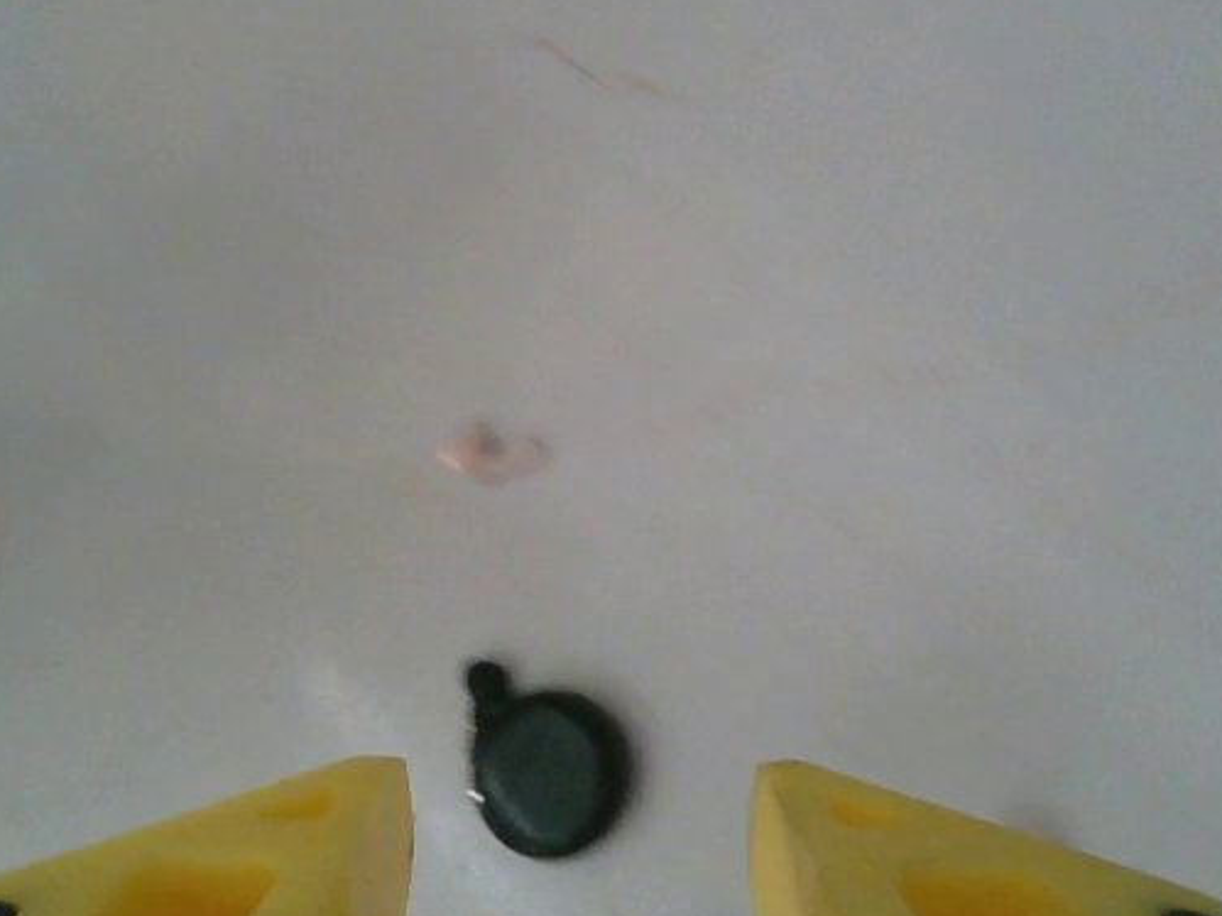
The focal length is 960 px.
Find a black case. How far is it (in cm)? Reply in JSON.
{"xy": [549, 770], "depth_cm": 27.5}
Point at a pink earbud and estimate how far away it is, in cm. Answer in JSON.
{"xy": [491, 451], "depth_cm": 31.9}
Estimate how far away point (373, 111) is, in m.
0.362
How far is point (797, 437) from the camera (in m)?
0.284
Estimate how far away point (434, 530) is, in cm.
32.3
